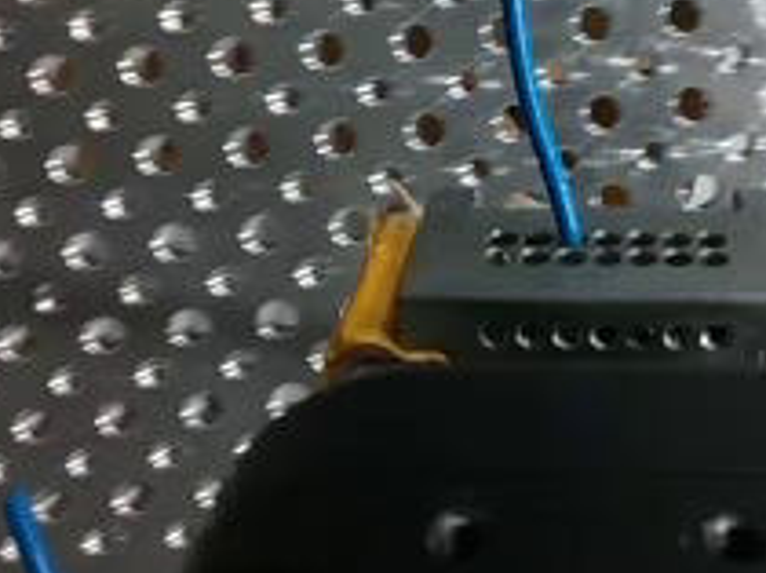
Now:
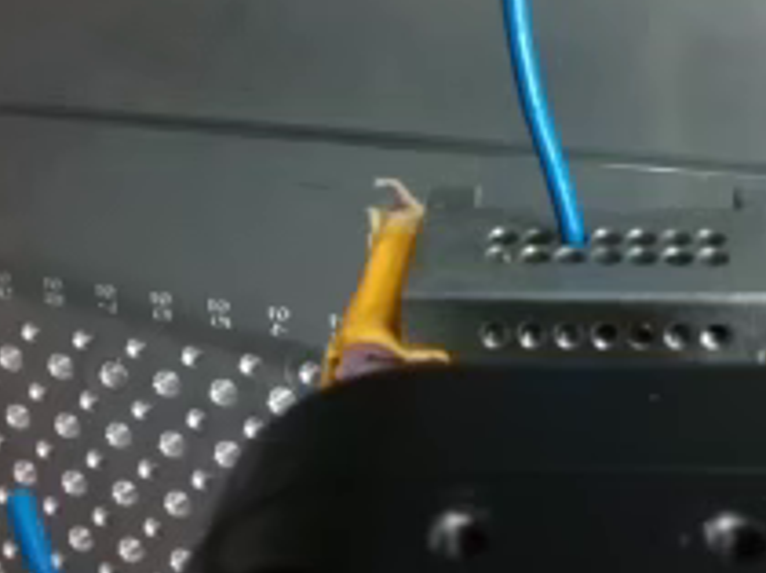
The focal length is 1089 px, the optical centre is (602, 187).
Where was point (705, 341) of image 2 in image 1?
moved
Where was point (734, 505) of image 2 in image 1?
on the gripper
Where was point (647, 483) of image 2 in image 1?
on the gripper
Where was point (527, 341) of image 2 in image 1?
moved
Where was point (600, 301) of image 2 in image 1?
moved
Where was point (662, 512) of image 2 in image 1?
on the gripper
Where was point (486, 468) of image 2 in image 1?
on the gripper
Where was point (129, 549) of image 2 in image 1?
out of view
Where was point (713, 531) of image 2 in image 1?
on the gripper
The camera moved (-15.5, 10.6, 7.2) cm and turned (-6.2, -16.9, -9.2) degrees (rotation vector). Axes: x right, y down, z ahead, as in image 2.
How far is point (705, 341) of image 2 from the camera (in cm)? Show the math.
In image 1: it moved, so can't triangulate
Depth by eye: about 11.4 cm
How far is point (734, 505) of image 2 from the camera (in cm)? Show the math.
In image 1: it moves with the camera, so can't triangulate
Depth by eye: about 7.4 cm
